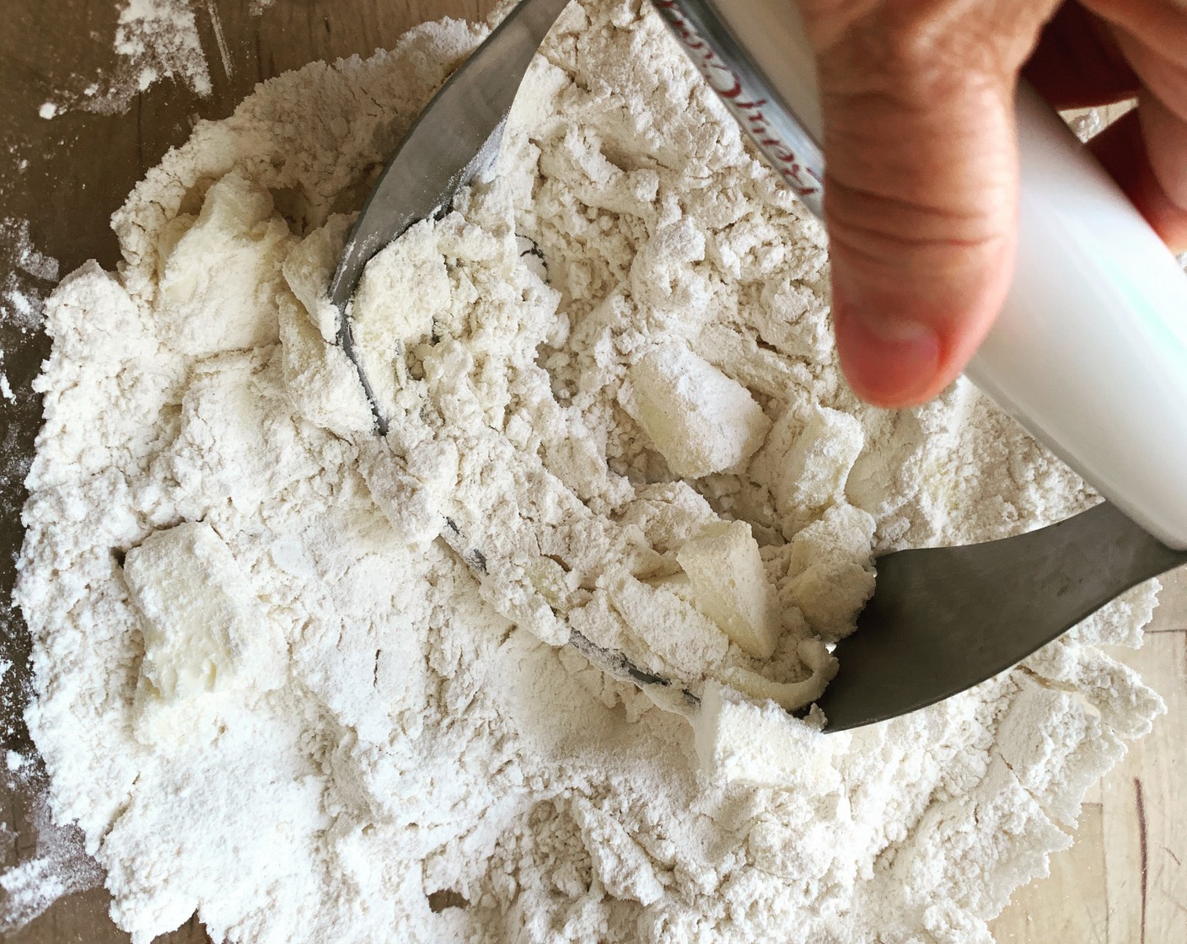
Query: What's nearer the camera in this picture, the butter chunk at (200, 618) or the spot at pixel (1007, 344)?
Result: spot at pixel (1007, 344)
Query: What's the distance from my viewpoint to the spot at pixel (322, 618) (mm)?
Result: 191
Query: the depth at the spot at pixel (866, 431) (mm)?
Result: 191
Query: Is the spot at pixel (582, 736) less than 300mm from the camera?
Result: yes
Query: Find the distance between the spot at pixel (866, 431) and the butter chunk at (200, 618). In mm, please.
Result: 106
